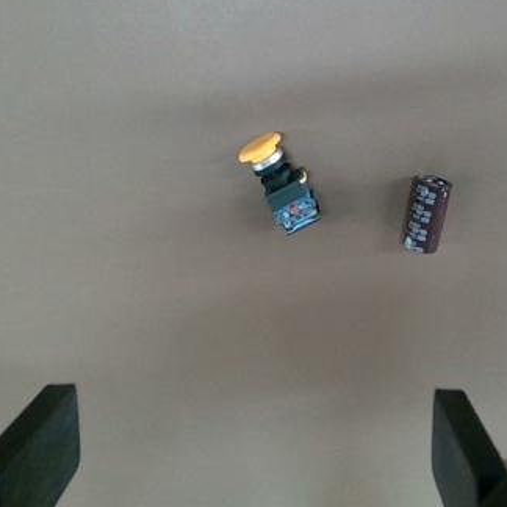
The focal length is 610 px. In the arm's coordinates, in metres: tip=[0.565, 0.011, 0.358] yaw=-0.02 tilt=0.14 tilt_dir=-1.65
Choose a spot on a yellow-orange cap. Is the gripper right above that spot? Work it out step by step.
Yellow-orange cap: pixel (263, 146)
Where the gripper would land: (287, 145)
Offset right in the picture ≈ -0.018 m
Offset up in the picture ≈ 0.005 m
Picture right, in the arm's axes = (cos(yaw), sin(yaw)) = (cos(-0.02), sin(-0.02)) = (1.000, -0.020)
Picture up, in the arm's axes = (-sin(yaw), cos(yaw)) = (0.020, 1.000)
Move = offset right * picture right + offset up * picture up = -0.018 * (1.000, -0.020) + 0.005 * (0.020, 1.000) = (-0.018, 0.005) m
Target = tip + move = (0.565, 0.011) + (-0.018, 0.005) = (0.547, 0.016) m
Distance to move = sqrt((-0.018)^2 + 0.005^2) = 0.019 m
Lined up (within 0.02 m)? 0.019 < 0.02, so yes
